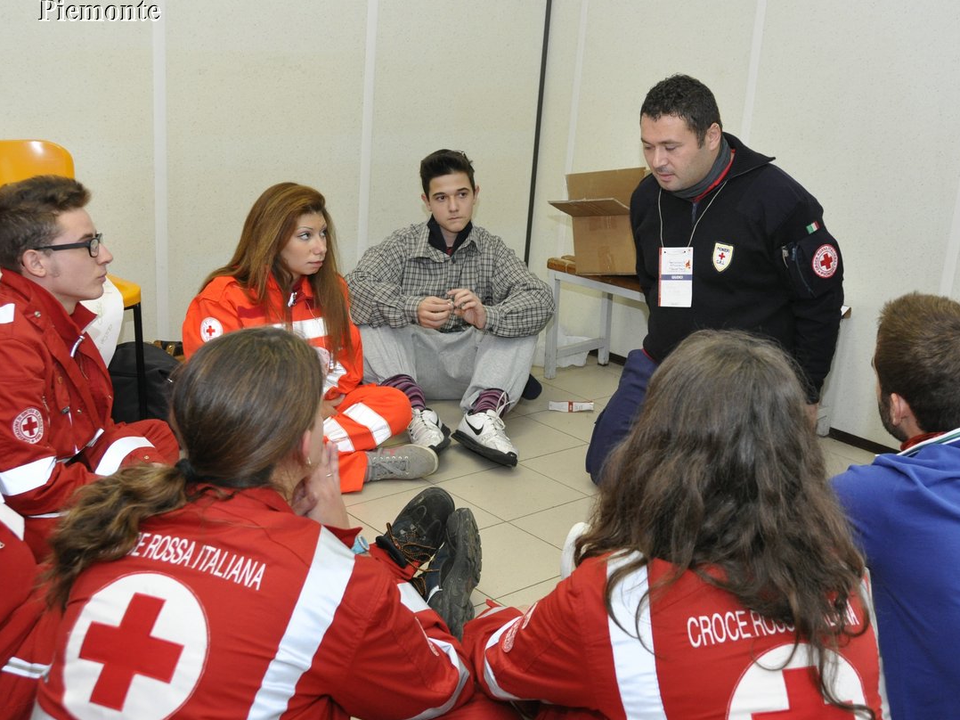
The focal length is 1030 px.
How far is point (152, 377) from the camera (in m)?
3.697
